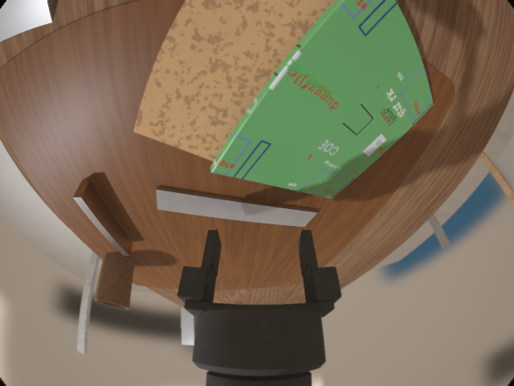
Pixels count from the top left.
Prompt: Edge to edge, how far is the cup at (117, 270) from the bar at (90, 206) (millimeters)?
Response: 54 millimetres

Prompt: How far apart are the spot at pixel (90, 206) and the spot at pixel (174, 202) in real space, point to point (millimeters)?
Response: 73 millimetres

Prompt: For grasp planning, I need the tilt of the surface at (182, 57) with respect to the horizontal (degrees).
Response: 0°

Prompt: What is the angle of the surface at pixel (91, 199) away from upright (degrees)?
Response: 0°

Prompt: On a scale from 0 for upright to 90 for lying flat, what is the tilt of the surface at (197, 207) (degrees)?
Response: 90°

